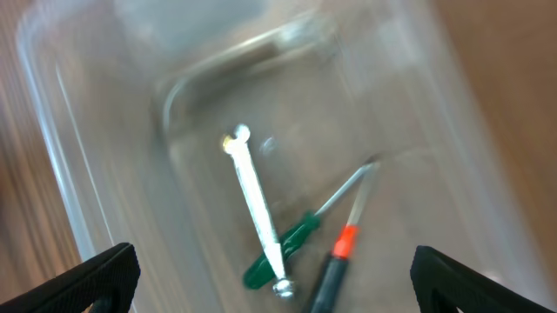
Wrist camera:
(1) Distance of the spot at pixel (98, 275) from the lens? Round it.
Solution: 7 cm
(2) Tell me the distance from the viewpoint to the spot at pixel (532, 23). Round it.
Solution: 21 cm
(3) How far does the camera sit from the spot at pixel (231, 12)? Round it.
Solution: 24 cm
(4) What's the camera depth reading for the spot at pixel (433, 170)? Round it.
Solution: 22 cm
